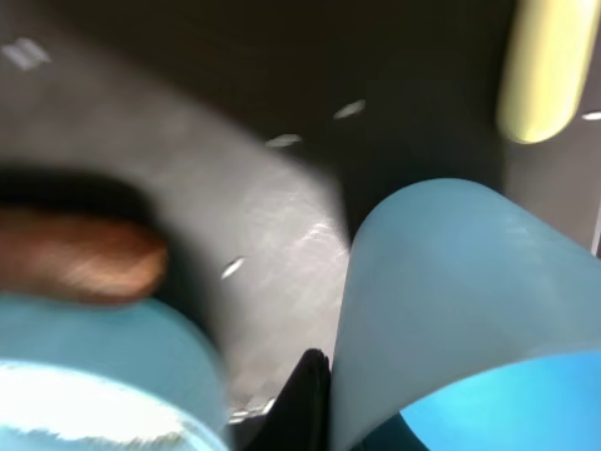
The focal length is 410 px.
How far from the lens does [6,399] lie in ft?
0.540

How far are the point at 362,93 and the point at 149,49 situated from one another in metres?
0.057

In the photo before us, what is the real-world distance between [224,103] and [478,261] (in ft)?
0.260

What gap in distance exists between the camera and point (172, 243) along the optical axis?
0.139 m

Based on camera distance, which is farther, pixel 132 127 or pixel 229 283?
pixel 229 283

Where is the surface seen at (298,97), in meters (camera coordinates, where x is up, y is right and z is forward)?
(0.036, 0.000, 0.114)

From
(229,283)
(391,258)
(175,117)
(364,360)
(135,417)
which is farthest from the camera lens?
(135,417)

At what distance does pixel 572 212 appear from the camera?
0.136 meters

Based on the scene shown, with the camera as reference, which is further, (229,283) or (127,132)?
(229,283)

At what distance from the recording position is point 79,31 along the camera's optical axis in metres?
0.105

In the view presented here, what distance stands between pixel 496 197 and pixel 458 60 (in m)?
0.041

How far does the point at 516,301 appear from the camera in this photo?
0.201 ft

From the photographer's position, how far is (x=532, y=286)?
64 millimetres

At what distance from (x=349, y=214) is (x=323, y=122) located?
3.3 cm

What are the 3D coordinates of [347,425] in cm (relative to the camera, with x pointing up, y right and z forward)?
(-3.1, 0.7, 6.2)

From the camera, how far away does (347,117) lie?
117 millimetres

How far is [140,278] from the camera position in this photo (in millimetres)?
118

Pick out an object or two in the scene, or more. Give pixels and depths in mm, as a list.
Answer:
- brownish carrot (51,252): 112 mm
